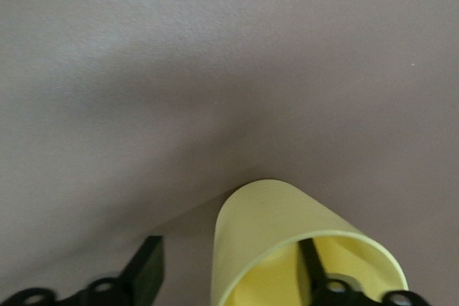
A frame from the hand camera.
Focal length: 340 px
> Relative to my gripper, is the smooth bright yellow plastic cup at (x=271, y=246) on the left or the right?
Right.
> In the wrist-mounted camera's picture, how far above or below the tool's aim does the smooth bright yellow plastic cup at (x=271, y=246) appear?
Up: 0.023 m.
> In this picture, how far from the camera is the smooth bright yellow plastic cup at (x=271, y=246)?
0.118 m.
